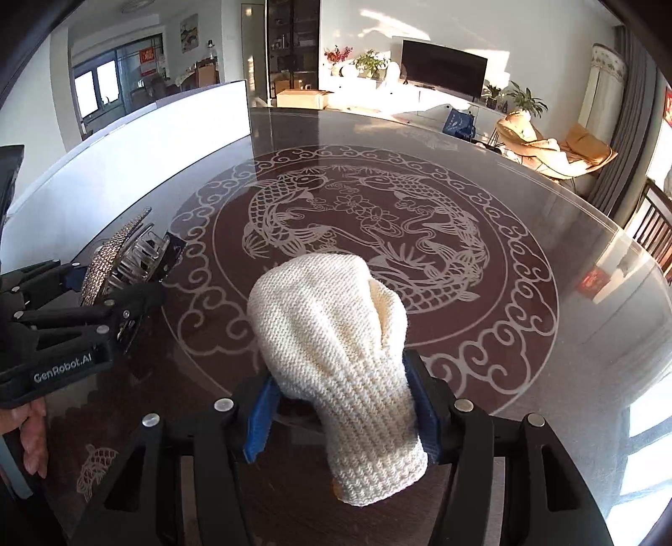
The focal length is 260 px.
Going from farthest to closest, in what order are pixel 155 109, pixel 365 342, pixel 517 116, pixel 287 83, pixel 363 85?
pixel 287 83 → pixel 363 85 → pixel 517 116 → pixel 155 109 → pixel 365 342

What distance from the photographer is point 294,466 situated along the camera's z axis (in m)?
0.095

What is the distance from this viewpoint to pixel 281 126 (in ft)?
1.281

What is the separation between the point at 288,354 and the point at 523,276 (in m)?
0.193

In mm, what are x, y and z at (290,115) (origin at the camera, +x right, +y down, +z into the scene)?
(-106, -368, 452)

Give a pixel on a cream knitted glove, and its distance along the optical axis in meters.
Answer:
(336, 349), 0.086 meters

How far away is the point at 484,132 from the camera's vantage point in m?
1.897

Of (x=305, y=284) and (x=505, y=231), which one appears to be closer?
(x=305, y=284)

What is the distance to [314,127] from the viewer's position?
1.248ft

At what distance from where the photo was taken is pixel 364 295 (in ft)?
0.322

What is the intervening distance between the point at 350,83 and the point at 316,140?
2790 mm

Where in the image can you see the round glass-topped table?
(546,252)

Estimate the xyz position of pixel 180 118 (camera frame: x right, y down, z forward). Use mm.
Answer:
(-209, -222, 234)

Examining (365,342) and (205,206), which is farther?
(205,206)

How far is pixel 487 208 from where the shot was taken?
0.235 m

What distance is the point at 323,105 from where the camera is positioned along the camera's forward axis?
7.621 ft

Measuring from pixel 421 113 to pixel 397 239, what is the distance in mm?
2730

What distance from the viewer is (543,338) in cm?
13.8

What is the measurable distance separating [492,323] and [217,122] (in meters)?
0.414
